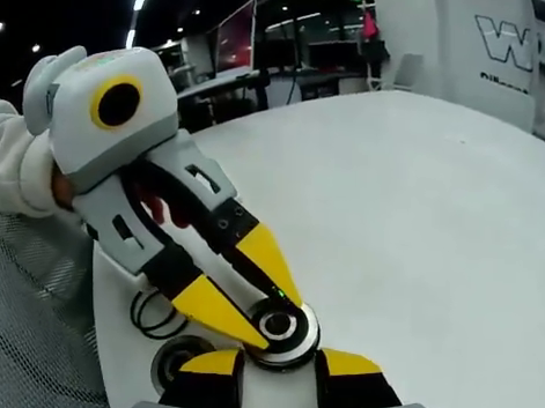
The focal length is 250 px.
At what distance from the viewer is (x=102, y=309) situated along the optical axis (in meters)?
0.16

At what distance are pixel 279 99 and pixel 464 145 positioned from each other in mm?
1956

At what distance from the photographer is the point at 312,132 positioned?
1.420 ft

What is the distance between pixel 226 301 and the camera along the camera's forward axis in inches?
4.14

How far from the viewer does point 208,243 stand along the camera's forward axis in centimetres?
14.1

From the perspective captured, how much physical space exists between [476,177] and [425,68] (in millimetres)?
2176

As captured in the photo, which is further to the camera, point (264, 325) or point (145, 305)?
point (145, 305)

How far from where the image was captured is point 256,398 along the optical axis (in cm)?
9.7

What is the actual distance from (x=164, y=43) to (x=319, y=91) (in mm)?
3534

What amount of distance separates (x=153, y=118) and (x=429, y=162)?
0.34 metres

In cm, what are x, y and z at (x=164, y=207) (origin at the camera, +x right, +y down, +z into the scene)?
(-13.0, 0.2, 27.6)

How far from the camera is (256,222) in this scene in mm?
131

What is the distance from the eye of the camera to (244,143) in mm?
423

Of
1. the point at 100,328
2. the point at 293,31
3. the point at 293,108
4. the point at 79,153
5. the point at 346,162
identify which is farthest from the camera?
the point at 293,31

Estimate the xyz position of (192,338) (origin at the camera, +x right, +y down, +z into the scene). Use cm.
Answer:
(-4.4, 7.1, 11.2)

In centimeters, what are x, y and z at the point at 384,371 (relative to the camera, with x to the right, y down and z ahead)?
(6.0, 8.8, 9.8)

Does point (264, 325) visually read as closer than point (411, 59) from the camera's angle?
Yes

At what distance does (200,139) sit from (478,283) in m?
0.53

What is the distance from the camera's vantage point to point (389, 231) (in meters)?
0.19

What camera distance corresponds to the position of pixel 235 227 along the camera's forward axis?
127 millimetres

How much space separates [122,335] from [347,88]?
2.57 meters

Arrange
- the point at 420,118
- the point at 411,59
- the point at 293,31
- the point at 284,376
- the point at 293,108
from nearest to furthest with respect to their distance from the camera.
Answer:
the point at 284,376 < the point at 420,118 < the point at 293,108 < the point at 411,59 < the point at 293,31

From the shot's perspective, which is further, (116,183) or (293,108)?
(293,108)
